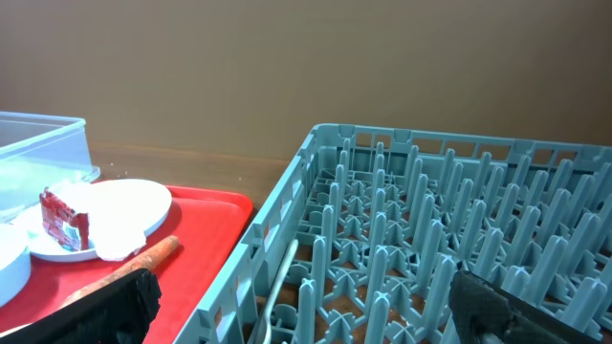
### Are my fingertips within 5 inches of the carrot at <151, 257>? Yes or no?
no

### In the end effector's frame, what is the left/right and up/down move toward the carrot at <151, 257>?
6.7 inches left and 6.3 inches down

